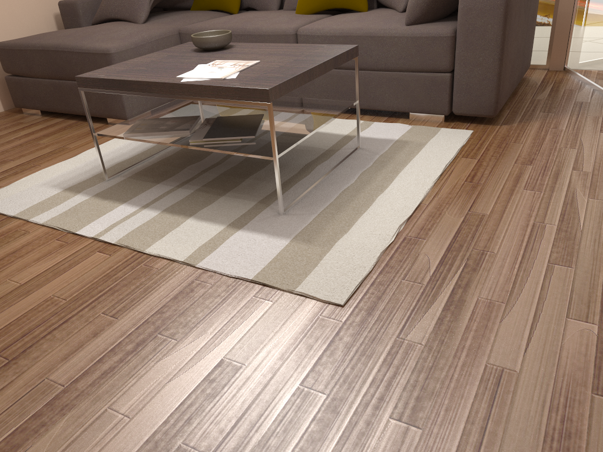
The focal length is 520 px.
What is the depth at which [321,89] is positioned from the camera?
137 inches

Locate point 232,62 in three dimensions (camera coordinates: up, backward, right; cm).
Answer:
(77, -246, -33)

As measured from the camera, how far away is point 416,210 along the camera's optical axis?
223cm

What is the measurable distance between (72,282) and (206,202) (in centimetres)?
72

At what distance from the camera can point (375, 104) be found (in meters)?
3.33

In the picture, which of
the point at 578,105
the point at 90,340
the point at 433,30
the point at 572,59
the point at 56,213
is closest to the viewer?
the point at 90,340

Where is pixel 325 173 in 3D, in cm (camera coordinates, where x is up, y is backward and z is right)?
(26, -263, 12)

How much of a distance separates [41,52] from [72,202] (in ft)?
5.68

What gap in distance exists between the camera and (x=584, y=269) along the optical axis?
1769 millimetres

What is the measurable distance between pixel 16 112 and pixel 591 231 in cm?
418

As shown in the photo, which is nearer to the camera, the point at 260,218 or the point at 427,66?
the point at 260,218

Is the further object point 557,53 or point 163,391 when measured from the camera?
point 557,53

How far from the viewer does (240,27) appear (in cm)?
358

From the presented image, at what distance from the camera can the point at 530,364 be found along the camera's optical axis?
142cm

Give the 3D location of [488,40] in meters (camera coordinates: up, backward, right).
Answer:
(1.01, -2.84, 1.02)

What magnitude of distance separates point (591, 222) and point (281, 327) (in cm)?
130

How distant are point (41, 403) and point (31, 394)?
2.2 inches

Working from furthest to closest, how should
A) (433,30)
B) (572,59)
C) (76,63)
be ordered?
(572,59), (76,63), (433,30)

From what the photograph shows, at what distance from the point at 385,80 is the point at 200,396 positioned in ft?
7.89

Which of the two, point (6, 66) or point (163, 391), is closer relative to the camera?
point (163, 391)

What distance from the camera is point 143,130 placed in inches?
101

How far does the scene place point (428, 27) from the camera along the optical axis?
2.99m

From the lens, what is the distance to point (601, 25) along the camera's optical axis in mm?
3426
